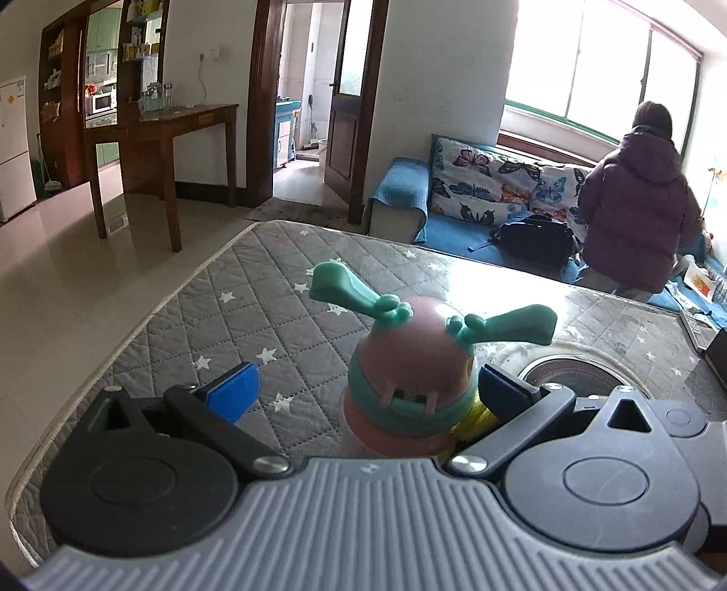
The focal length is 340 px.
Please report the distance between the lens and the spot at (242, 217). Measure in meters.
2.351 meters
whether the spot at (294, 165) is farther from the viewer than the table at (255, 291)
yep
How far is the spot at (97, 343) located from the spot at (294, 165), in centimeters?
296.5 centimeters
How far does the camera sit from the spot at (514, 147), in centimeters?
213.9 centimeters
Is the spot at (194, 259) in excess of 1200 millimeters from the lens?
yep
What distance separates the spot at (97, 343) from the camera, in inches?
46.1 inches
